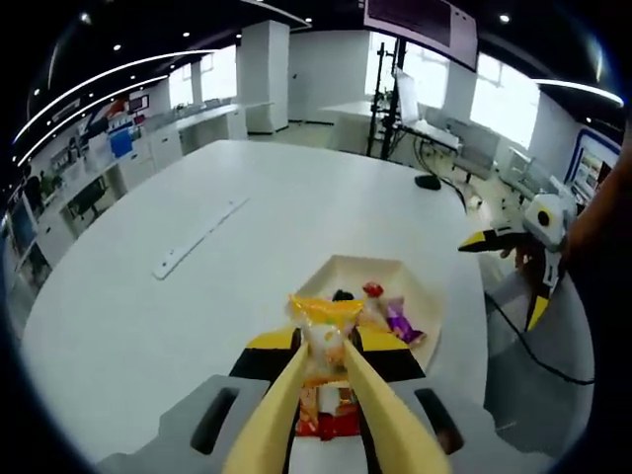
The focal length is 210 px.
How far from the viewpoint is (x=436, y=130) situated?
0.795 m

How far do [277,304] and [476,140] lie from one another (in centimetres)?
294.0

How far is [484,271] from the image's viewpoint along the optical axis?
0.349 metres

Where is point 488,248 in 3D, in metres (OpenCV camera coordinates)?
(0.250, 0.014, 0.247)

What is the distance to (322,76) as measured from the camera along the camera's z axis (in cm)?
354.8

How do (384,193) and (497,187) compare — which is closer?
(384,193)

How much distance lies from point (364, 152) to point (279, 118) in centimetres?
267.5

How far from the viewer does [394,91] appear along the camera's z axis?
69.8cm

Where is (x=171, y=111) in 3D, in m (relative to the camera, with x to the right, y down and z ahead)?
(-2.716, -2.272, 2.415)

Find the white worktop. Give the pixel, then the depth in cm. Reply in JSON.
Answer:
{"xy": [197, 296], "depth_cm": 29.0}

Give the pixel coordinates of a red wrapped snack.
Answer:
(326, 420)

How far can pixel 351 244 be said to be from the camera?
1.305 ft

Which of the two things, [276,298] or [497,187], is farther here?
[497,187]

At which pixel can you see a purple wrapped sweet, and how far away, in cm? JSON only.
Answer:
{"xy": [400, 321], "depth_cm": 25.1}

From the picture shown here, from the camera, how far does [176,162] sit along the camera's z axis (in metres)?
0.754

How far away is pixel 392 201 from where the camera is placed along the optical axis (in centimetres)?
52.3

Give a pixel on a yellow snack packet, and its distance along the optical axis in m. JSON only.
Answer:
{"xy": [324, 331], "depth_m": 0.108}

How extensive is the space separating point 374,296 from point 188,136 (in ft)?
11.666

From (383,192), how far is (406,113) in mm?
454

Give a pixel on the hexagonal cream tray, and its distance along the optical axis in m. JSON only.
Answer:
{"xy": [420, 286], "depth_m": 0.290}

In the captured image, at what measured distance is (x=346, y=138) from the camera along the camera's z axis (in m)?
2.099

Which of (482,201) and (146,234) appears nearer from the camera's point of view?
(146,234)
